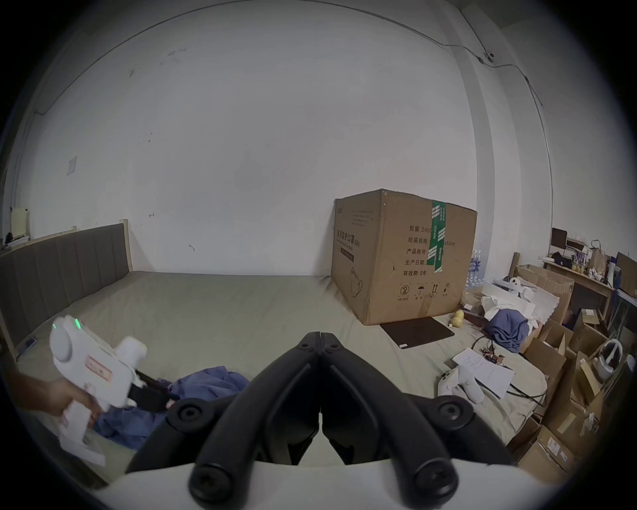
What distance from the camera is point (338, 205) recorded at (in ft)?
3.606

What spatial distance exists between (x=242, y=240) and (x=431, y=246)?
1.015m

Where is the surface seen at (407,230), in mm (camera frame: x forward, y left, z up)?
(607, -311, 85)

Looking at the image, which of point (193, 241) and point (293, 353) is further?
point (193, 241)

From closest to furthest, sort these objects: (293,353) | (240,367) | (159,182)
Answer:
(293,353)
(240,367)
(159,182)

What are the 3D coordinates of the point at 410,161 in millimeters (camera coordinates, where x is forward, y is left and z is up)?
(1175, -676, 687)

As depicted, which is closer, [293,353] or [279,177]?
[293,353]

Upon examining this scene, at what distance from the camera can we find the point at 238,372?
392 mm

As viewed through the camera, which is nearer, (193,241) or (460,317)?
(460,317)

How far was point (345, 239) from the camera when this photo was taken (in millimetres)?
959

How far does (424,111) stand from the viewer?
1.087 m

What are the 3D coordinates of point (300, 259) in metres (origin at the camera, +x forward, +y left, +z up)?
(1.202, 0.116, -0.024)

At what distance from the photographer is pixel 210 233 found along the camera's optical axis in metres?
1.055

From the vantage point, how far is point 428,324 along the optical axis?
2.142 ft

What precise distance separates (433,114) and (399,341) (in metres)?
1.729

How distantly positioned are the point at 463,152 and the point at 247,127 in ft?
5.954

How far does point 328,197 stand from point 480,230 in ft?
5.175

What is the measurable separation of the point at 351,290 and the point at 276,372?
2.586 ft

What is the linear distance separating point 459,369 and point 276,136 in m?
1.369

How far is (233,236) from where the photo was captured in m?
1.089

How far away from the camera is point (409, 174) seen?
47.16 inches

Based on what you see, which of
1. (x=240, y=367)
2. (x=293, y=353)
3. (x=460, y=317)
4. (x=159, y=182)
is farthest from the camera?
(x=159, y=182)

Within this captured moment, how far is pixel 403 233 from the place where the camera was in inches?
23.88
